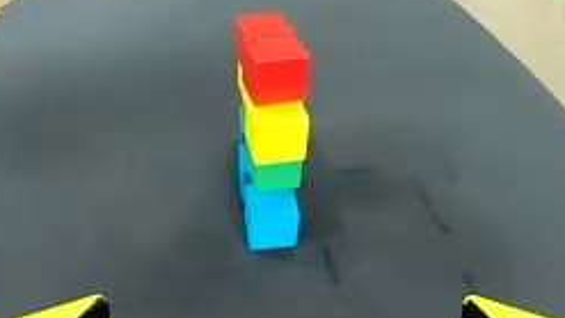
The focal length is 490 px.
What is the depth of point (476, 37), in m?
0.595
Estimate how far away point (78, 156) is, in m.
0.357
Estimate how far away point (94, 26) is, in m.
0.554
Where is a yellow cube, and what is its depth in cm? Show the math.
Pixel: (275, 129)
Opposite edges: (244, 116), (305, 109)
Apparent size = √((305 − 244)² + (116 − 109)²) = 61 px
Physical size ≈ 3.5 cm
Distance = focal length × physical size / apparent size = 490 × 3.5 / 61 = 28.1 cm
